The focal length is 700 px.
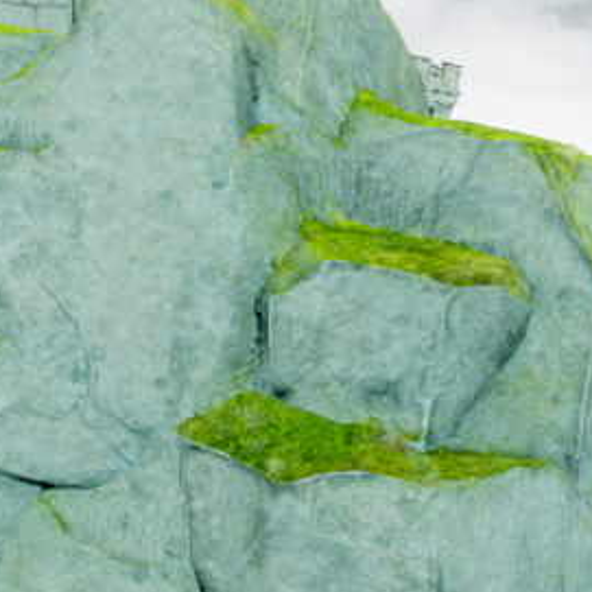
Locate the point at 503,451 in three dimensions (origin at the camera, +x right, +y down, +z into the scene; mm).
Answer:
(1498, 1112, 4759)

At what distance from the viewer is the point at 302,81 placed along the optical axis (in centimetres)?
543

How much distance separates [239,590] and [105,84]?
3.36 metres

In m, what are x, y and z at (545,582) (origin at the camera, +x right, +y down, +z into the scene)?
(1.81, 2.07, 4.62)

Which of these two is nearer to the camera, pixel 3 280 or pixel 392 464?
pixel 392 464

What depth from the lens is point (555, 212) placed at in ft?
16.0

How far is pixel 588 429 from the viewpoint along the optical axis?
475cm

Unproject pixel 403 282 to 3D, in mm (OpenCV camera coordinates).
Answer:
(697, -66, 4444)

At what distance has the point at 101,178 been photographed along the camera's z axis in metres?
5.03

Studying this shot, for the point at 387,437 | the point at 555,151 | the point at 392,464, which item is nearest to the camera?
the point at 392,464

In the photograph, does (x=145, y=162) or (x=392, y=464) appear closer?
(x=392, y=464)

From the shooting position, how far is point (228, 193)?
16.4 ft

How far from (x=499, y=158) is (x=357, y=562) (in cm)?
298

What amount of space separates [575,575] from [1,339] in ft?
14.7

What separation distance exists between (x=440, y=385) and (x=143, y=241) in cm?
222

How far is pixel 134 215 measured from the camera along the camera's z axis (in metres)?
5.04

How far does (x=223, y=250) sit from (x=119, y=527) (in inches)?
85.6

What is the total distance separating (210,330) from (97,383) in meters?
0.87

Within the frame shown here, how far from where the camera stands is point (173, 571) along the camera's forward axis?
16.4ft

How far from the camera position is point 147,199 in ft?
16.5

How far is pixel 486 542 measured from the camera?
4.13m

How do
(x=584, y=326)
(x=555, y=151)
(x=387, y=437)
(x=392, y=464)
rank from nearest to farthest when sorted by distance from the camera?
(x=392, y=464)
(x=387, y=437)
(x=584, y=326)
(x=555, y=151)
